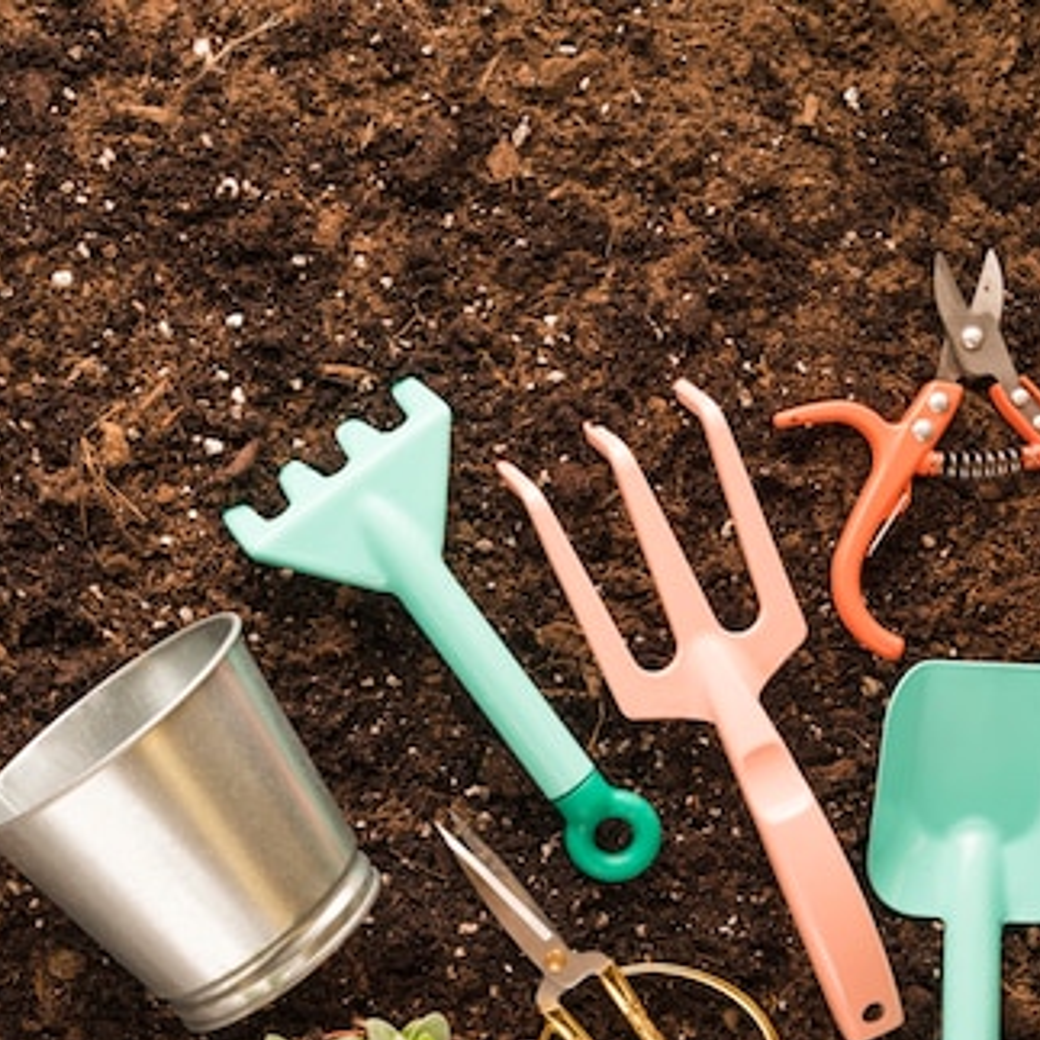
How far does the orange pruning shears lie from the point of view of this shot in cm?
It's about 114.8 cm away.

How far does the pink hand fork at (732, 709) lie from the point of view of this shot in cm?
It's about 113.8 cm away.

How far does the spot at pixel (584, 887) lie from the point of view of this shot in cm?
It's about 116.4 cm away.

How far does the metal bucket lie from the point of view of this shot in cm?
It's about 107.3 cm away.

How far does the trowel scoop lie from the point of view of this shot in cm?
It's about 114.7 cm away.

How far does the spot at pixel (1022, 832) lie from the point of view of this shot in cm?
It's about 115.8 cm away.

